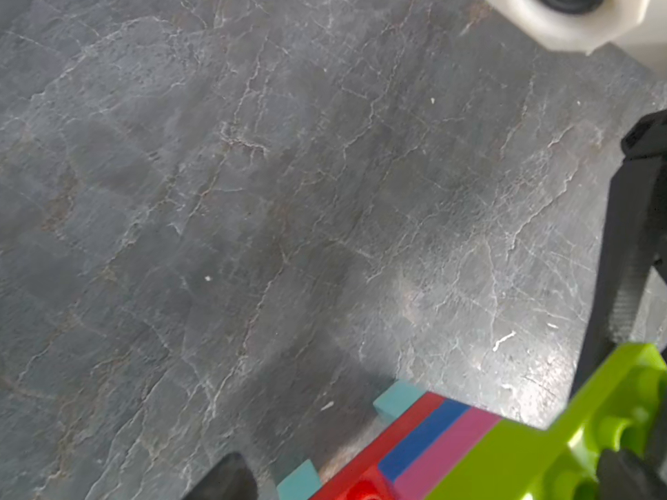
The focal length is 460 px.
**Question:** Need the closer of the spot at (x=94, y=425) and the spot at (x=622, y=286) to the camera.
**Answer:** The spot at (x=622, y=286)

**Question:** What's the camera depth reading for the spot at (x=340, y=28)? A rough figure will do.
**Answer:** 23 cm

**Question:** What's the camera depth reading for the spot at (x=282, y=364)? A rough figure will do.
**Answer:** 21 cm

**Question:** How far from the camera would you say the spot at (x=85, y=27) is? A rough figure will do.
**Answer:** 21 cm

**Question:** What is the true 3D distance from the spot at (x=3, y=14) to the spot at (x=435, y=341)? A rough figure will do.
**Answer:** 22 cm

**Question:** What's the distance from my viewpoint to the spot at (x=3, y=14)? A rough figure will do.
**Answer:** 21 cm

